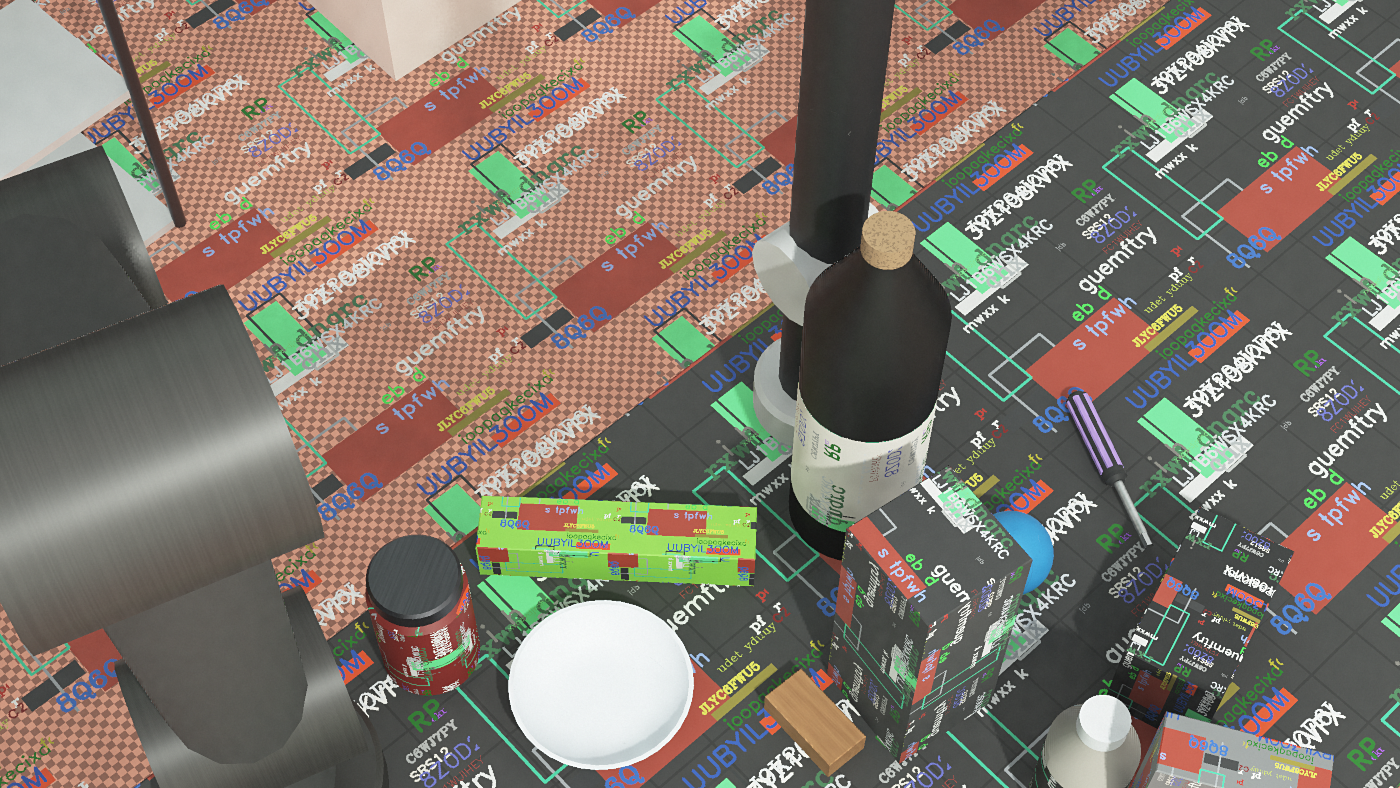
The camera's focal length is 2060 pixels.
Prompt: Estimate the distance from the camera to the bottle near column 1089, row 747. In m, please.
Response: around 1.20 metres

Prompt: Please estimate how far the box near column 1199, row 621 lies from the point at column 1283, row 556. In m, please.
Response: around 0.08 metres

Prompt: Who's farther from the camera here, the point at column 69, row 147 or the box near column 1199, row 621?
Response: the point at column 69, row 147

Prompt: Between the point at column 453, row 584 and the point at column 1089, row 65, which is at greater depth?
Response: the point at column 1089, row 65

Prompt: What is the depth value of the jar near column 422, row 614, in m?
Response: around 1.25 metres

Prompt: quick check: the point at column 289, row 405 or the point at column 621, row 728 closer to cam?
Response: the point at column 621, row 728

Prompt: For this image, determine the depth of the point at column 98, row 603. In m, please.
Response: around 0.74 metres

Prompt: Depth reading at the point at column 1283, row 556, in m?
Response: around 1.32 metres

